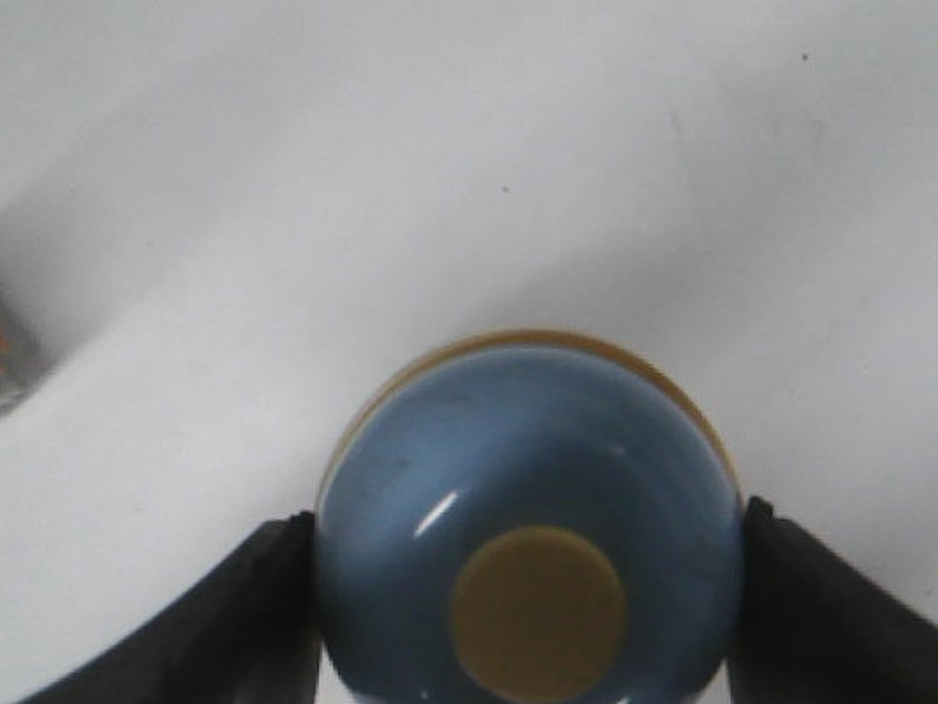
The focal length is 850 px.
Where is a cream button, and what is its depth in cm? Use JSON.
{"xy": [537, 616], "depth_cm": 9.3}
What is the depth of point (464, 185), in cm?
20.6
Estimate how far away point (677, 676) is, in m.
0.10
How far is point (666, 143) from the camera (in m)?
0.21
